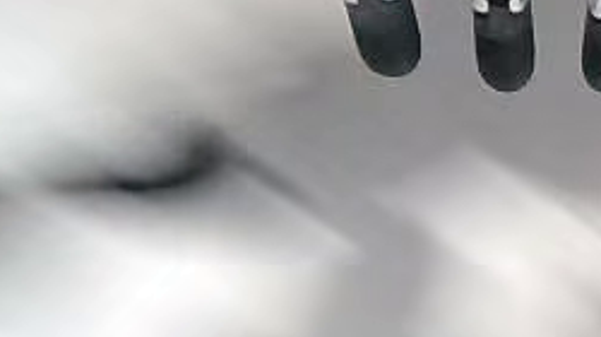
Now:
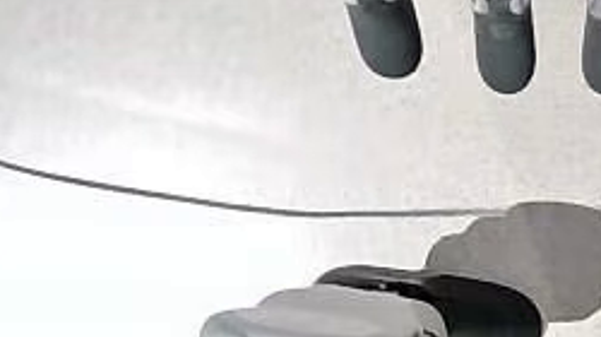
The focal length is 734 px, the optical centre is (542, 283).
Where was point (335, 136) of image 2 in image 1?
[25, 43]
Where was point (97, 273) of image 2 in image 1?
out of view
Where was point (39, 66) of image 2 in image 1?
out of view
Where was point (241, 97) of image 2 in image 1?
out of view
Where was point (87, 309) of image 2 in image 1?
out of view
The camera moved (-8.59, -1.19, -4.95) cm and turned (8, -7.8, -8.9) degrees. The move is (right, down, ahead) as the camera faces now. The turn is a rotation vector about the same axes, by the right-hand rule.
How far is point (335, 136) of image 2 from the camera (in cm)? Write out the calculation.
In image 1: (25, 43)
Lens distortion: too large to triangulate
Depth by eye ≈ 66.2 cm
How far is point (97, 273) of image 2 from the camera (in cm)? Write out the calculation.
In image 1: out of view, so can't triangulate
Depth by eye ≈ 62.8 cm
